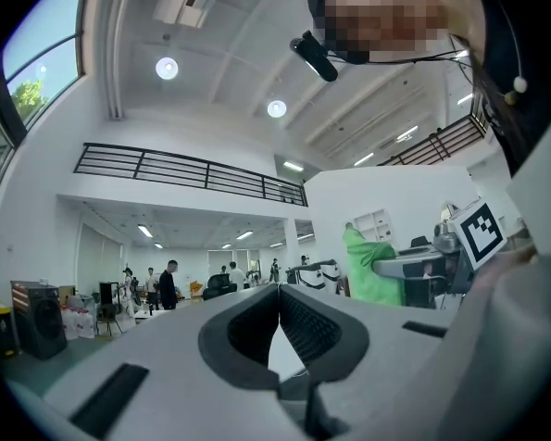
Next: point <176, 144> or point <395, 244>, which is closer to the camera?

Point <395, 244>

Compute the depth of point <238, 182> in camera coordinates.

3.29 m

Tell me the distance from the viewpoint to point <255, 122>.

4.20 m

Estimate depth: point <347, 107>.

3.92 m

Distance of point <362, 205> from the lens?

2.82 m

